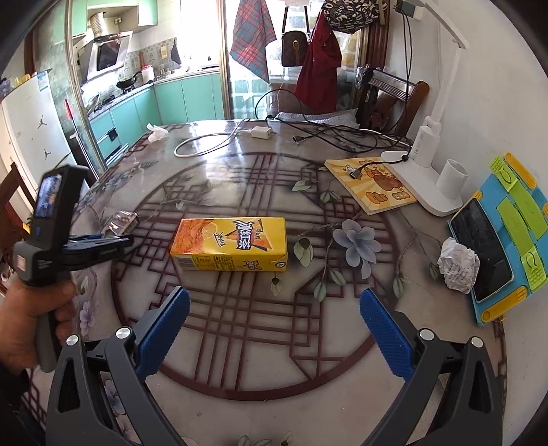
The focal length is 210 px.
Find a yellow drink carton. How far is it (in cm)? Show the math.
Pixel: (229, 243)
Edges: (228, 271), (229, 218)
Size in pixels = sqrt((229 - 228)^2 + (271 - 218)^2) = 53 px
Physical size ≈ 6.3 cm
Distance = focal length * physical size / size in pixels = 210 * 6.3 / 53 = 25.0 cm
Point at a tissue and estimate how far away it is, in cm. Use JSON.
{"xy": [156, 131], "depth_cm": 49.3}
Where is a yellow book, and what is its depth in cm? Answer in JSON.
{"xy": [371, 186], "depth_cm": 34.9}
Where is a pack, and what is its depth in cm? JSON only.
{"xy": [121, 221], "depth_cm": 26.5}
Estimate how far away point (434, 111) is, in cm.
29.6
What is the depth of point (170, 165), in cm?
41.2
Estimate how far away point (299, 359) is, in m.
0.182
